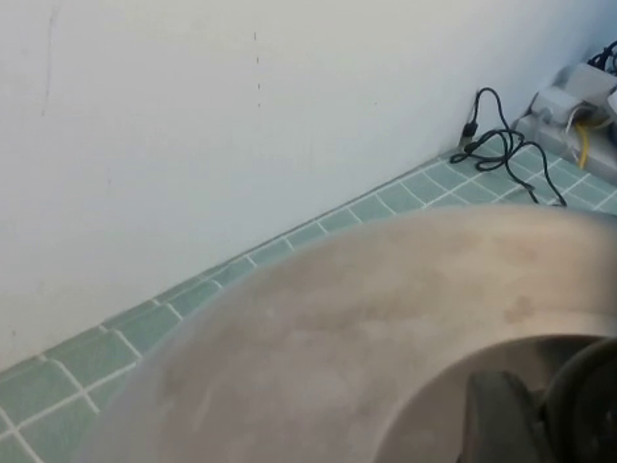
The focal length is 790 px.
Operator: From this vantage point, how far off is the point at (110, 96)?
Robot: 43.7 centimeters
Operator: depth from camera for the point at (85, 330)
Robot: 53.4 centimeters
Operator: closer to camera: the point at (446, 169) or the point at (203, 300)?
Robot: The point at (203, 300)
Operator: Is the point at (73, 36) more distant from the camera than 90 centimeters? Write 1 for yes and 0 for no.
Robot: 0
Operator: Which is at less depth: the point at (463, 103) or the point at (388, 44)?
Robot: The point at (388, 44)
